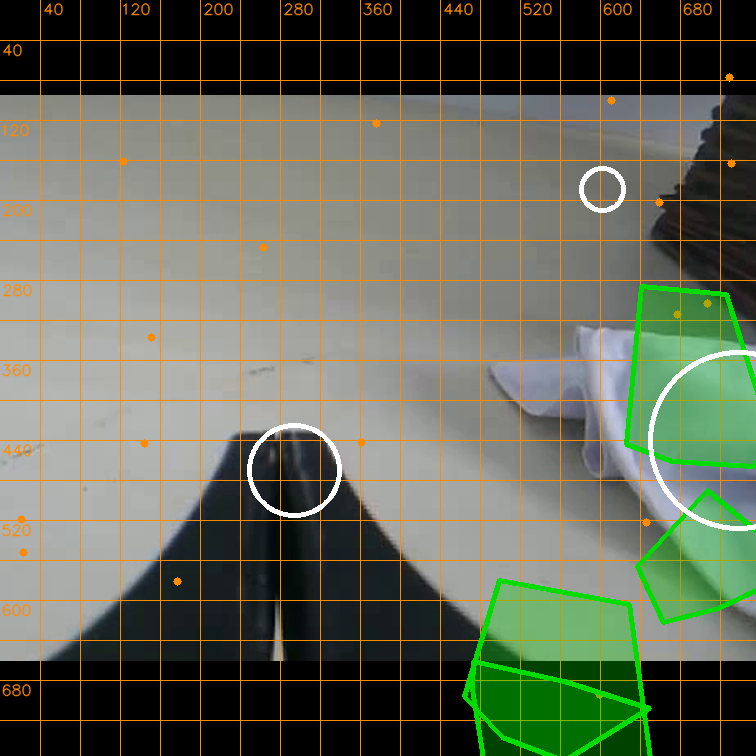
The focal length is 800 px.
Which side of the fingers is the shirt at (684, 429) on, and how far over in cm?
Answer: 16.8 cm right.
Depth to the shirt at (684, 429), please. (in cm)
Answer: 33.4 cm.
